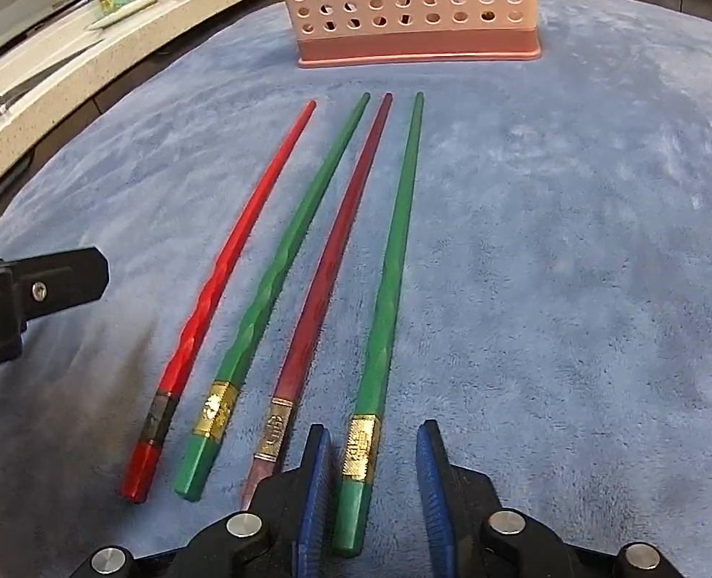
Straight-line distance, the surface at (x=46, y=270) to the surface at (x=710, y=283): 23 cm.
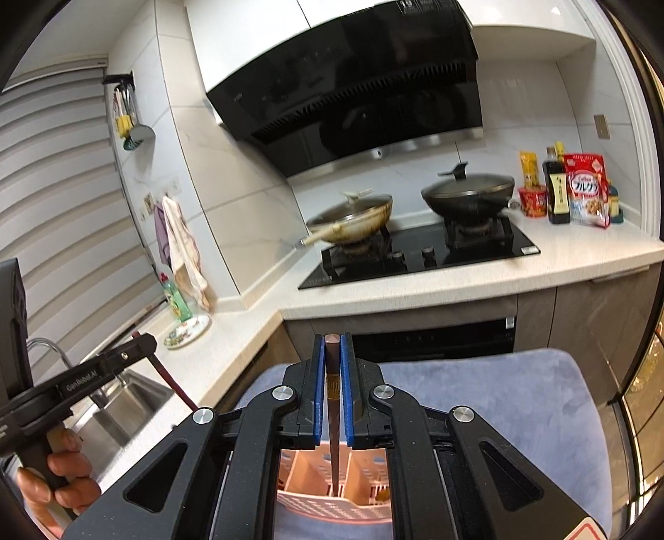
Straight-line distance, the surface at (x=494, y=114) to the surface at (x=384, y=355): 104 cm.
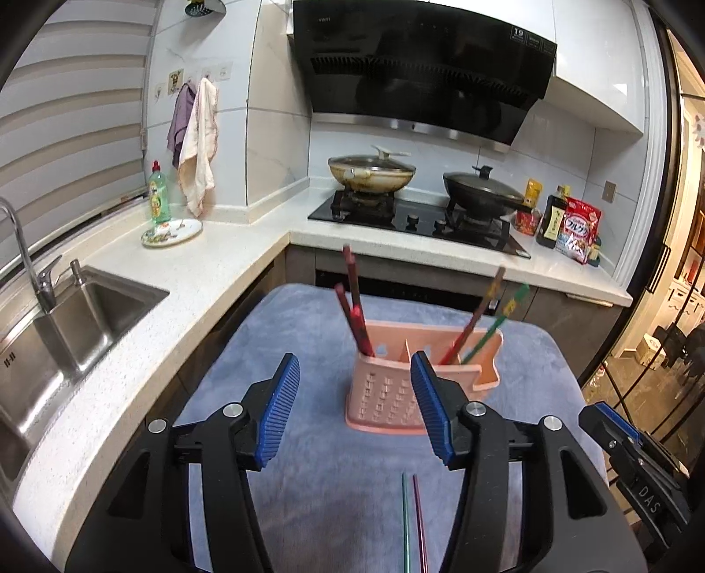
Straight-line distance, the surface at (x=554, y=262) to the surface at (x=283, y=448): 101 cm.
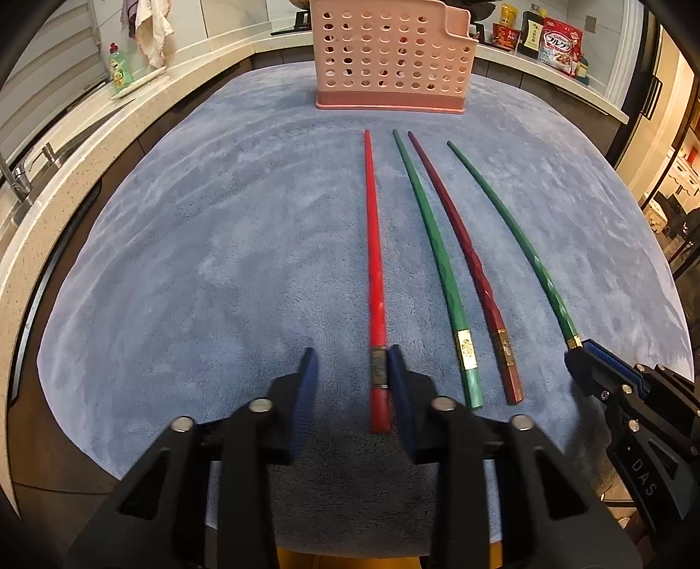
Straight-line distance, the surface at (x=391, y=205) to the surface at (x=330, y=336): 10 cm.
